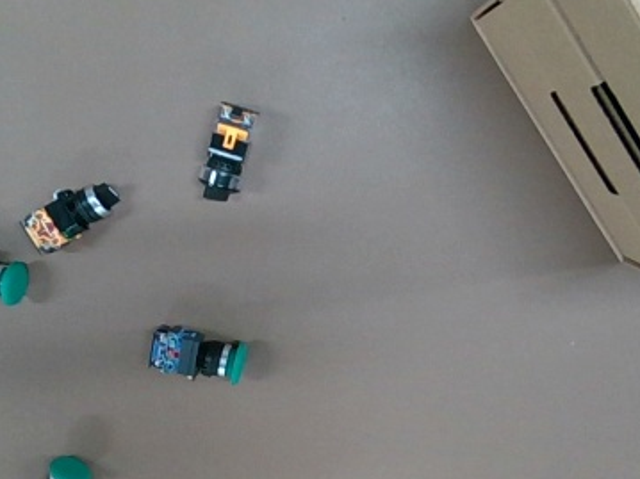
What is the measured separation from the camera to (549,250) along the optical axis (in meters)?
0.59

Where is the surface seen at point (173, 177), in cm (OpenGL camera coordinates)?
(-12.2, 5.1, -58.4)

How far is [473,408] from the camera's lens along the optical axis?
615mm

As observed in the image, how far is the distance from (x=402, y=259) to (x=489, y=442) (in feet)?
0.63

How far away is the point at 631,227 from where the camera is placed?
0.52m

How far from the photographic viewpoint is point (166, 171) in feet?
1.91

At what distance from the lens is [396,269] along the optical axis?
597 millimetres

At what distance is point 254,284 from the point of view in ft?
1.96

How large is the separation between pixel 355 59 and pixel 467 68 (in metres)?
0.09

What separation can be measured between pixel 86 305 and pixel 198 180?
0.489 feet

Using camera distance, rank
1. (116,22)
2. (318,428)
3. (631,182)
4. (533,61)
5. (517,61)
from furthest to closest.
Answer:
(318,428) → (116,22) → (517,61) → (533,61) → (631,182)

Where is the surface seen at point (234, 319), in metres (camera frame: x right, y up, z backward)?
(-0.075, -0.071, -0.602)

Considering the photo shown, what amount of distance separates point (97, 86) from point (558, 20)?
35.7cm

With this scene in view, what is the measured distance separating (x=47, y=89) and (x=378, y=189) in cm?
28.3

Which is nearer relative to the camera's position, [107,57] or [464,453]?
[107,57]

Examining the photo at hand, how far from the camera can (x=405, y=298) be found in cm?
60.0

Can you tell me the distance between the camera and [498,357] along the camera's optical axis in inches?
23.94

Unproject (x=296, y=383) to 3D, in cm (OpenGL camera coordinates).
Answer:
(-2.1, -13.0, -61.1)

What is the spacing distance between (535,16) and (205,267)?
1.054 feet

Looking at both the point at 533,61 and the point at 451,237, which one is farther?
the point at 451,237

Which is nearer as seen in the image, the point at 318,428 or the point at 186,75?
the point at 186,75

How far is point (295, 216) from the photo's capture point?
58.9 cm

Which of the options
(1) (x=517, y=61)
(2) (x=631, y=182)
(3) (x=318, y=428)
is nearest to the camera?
(2) (x=631, y=182)
